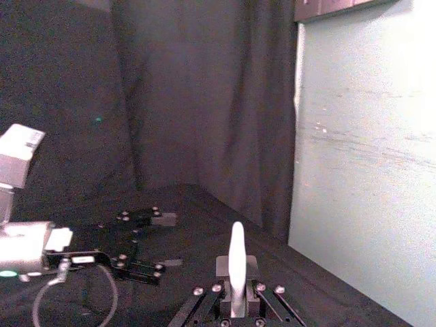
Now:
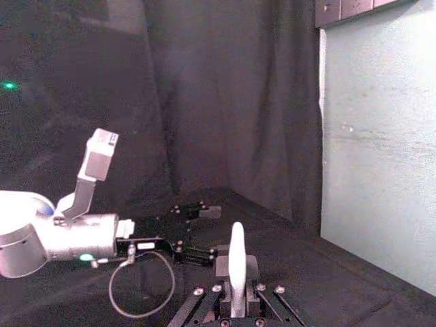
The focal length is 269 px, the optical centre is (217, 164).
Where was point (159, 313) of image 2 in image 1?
out of view
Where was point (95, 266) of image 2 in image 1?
[25, 279]
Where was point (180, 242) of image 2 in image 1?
[122, 256]
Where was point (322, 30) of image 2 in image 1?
[301, 24]
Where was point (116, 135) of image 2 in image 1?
[41, 134]
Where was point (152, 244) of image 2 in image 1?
[91, 258]
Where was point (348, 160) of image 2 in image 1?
[320, 162]
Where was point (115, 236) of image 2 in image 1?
[45, 248]
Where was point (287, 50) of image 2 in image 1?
[264, 43]
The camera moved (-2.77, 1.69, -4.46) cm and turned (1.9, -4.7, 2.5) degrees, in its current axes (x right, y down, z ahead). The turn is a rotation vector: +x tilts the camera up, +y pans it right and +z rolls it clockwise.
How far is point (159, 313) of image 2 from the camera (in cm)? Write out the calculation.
In image 1: out of view, so can't triangulate
Estimated depth ~ 37.6 cm
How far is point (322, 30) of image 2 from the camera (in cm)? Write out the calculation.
In image 1: (301, 24)
Lens distortion: small
Without the rotation = (301, 24) rotated by (-1.9, 4.7, -2.5) degrees = (318, 27)
Parallax in x = 318 - 322 = -4 px, too small to triangulate
Estimated depth ~ 79.5 cm
